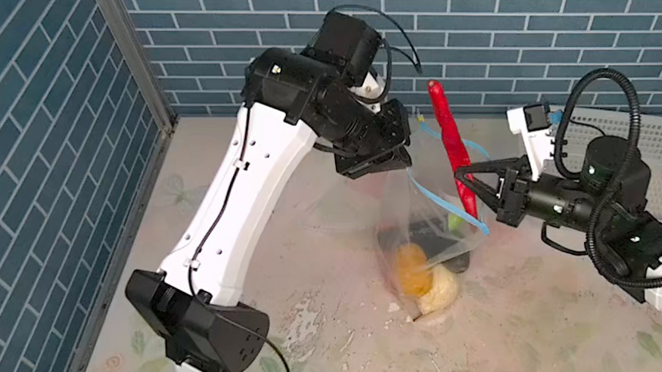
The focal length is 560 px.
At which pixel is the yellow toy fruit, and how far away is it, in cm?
(412, 273), 86.2 cm
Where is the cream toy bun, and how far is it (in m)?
(442, 289), 0.902 m
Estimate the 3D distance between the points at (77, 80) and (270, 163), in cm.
64.4
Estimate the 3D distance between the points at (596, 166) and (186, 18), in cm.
84.4
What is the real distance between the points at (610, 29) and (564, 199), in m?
0.569
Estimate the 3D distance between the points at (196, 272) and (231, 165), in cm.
9.7
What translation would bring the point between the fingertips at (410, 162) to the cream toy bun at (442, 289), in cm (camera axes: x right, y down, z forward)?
5.2, 20.5, 14.7
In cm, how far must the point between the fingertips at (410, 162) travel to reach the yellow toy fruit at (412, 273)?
20.1
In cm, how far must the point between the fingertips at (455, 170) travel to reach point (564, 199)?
14.5
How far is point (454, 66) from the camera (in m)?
1.167
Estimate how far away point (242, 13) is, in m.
1.063
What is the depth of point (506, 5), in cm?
104.8
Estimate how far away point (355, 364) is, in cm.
89.0
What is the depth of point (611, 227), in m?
0.613
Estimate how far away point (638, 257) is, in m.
0.591
